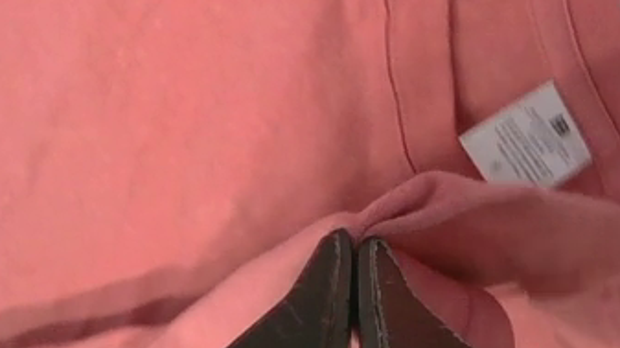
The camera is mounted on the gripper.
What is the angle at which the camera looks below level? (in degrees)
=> approximately 52 degrees
